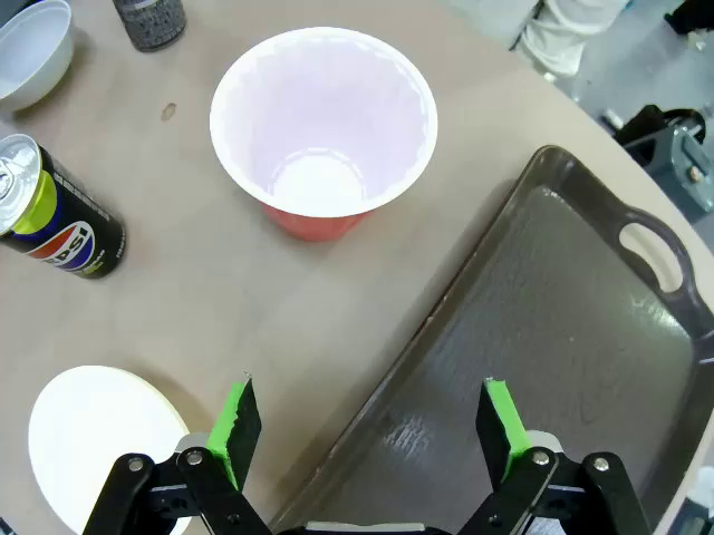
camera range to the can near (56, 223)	0.154 meters.
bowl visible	True.
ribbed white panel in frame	False.
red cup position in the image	(324, 124)
